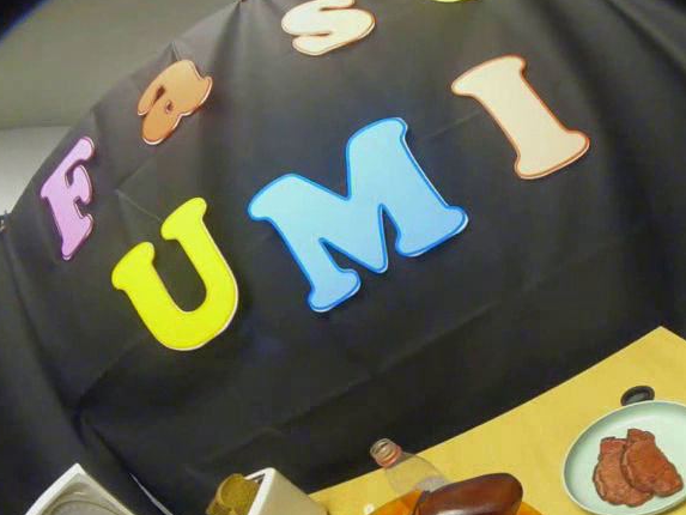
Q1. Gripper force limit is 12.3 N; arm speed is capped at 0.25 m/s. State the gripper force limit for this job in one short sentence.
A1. The gripper force limit is 12.3 N.

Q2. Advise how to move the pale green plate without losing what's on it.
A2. Keep it level and move slowly.

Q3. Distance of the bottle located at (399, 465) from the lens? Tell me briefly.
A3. Somewhere near 0.354 m.

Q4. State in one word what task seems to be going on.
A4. Cooking

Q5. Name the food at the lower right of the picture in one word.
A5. Meat

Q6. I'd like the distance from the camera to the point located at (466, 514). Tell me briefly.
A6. I'd estimate 0.071 m.

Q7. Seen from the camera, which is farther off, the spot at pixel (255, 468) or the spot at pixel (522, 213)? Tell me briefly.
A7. The spot at pixel (255, 468) lies farther out.

